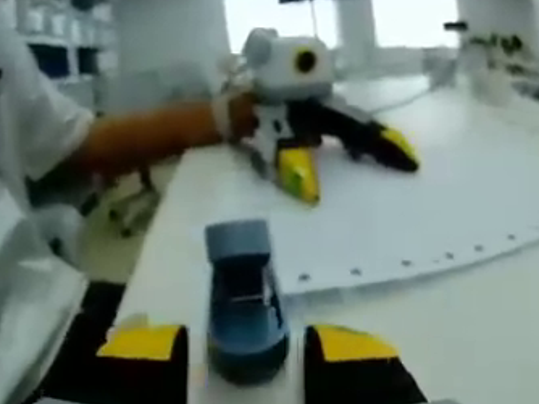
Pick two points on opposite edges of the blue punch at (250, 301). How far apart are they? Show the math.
Actual span: about 2.6 cm
Opposite edges: (210, 303), (280, 301)
Span in pixels = sqrt((280 - 210)^2 + (303 - 301)^2) = 70 px
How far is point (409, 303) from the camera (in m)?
0.129
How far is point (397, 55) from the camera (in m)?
4.188
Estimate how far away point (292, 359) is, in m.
0.112
